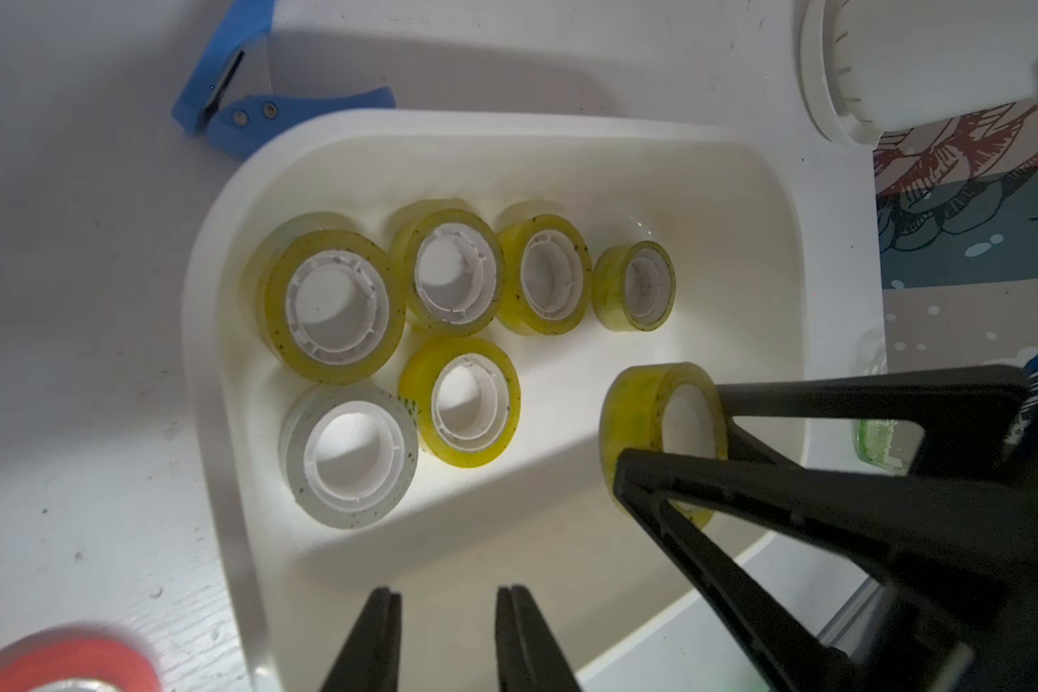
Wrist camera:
I'm curious how wide the yellow roll at (466, 433) is.
[A] 29 millimetres
[B] 20 millimetres
[C] 44 millimetres
[C] 44 millimetres
Can you tell how far the yellow roll at (466, 433) is from the camera?
[A] 54 millimetres
[B] 328 millimetres
[C] 99 millimetres
[D] 180 millimetres
[D] 180 millimetres
